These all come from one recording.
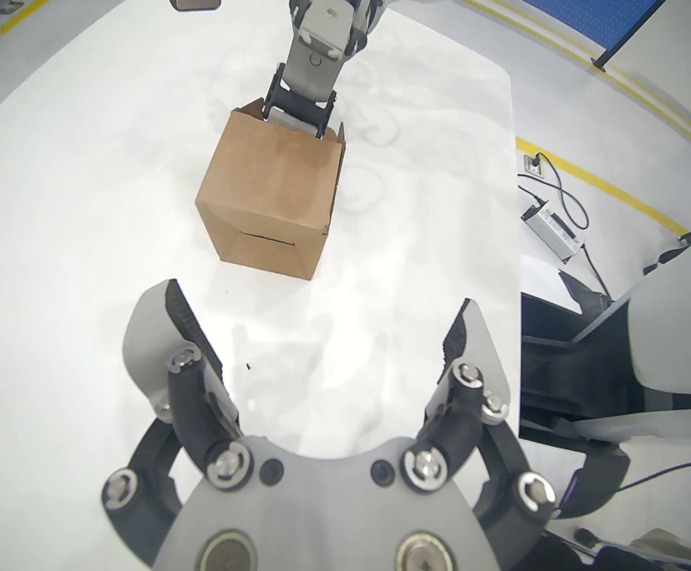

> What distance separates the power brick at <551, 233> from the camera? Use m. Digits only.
1.144
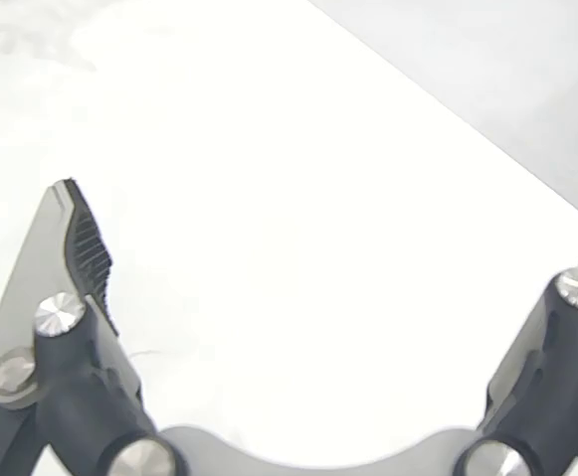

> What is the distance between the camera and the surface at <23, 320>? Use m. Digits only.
0.093
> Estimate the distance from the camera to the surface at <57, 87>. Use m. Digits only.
0.452
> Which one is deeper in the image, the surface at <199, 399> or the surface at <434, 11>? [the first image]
surface at <434, 11>
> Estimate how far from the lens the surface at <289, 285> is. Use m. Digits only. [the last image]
0.333
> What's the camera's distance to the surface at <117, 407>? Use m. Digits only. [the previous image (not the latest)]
0.167
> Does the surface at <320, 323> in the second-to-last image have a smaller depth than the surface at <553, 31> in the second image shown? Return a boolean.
true
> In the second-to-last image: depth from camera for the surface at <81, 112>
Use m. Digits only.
0.236
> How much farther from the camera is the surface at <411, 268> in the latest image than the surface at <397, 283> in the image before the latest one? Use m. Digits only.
0.073
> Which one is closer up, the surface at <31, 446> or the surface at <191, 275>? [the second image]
surface at <31, 446>
